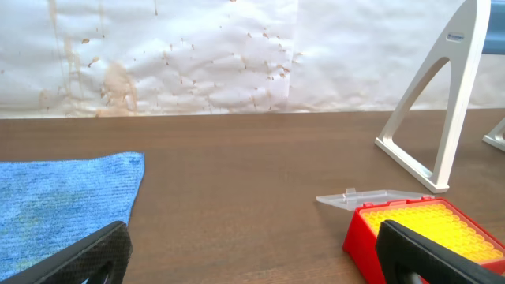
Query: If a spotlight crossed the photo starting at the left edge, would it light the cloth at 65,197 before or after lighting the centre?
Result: before
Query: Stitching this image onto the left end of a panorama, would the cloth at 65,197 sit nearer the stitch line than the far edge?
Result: no
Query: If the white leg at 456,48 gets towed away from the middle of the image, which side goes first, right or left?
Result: right
